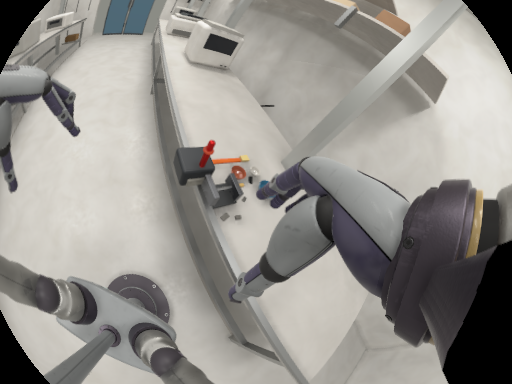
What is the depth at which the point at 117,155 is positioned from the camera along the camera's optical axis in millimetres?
1364

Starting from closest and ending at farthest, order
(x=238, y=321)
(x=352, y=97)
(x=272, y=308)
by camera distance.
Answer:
(x=272, y=308), (x=352, y=97), (x=238, y=321)

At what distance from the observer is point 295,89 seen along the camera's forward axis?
208.6cm

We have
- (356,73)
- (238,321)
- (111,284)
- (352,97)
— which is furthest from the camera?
(356,73)

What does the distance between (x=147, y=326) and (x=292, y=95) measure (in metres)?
2.72

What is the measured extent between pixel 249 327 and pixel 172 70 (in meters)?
2.48

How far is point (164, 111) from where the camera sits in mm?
2027

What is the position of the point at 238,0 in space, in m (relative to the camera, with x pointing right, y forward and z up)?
(-0.461, 2.370, 5.045)

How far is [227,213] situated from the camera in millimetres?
740

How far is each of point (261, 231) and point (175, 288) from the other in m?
0.97

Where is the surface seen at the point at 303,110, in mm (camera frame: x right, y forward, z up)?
(651, 2080, 1116)

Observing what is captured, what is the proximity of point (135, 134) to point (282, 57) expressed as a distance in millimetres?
2415

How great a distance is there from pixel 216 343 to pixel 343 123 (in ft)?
6.13

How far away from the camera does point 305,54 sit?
1.80m

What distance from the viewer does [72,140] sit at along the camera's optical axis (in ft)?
3.46

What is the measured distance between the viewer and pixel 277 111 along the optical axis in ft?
7.91

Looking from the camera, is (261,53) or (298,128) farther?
(261,53)

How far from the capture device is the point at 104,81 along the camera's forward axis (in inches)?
64.04

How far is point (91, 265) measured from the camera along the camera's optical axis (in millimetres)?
799

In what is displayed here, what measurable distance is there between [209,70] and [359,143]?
1.87m

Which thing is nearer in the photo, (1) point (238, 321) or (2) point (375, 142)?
(1) point (238, 321)

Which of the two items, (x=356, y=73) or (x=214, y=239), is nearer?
(x=214, y=239)

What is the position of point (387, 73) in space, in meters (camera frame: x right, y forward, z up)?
(0.668, 0.524, 0.602)
